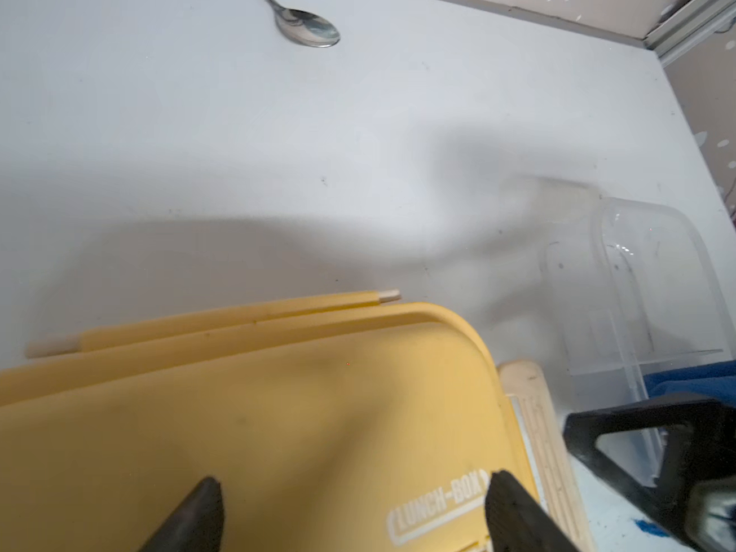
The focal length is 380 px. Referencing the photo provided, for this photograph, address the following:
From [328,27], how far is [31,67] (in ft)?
0.594

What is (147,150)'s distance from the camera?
20.1 centimetres

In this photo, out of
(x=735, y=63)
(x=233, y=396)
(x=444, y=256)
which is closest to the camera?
(x=233, y=396)

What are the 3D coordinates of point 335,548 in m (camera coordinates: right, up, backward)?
(-0.010, -0.073, -0.108)

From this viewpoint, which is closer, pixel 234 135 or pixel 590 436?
pixel 590 436

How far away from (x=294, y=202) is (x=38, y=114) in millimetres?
133

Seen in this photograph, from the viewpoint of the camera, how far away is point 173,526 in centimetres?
7.4

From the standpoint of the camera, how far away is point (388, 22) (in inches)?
12.54

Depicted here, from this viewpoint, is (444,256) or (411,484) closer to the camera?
(411,484)

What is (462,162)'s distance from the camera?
1.018 feet

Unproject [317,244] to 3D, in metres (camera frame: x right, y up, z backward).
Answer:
(-0.031, 0.018, -0.231)

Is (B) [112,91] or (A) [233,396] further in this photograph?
(B) [112,91]

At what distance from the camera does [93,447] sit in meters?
0.092

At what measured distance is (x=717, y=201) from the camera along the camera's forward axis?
0.501m

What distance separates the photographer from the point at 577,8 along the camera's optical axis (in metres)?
0.499

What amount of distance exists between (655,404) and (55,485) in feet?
0.761

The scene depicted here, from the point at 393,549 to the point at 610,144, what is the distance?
1.483 feet

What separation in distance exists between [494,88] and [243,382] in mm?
350

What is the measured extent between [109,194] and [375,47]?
0.733ft

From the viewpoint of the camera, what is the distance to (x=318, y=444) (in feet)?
0.375

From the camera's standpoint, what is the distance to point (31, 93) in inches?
7.22

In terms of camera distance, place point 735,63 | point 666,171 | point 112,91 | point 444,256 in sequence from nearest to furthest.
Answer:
point 112,91 → point 444,256 → point 666,171 → point 735,63

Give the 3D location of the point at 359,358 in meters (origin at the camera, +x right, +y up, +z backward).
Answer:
(-0.003, -0.026, -0.128)
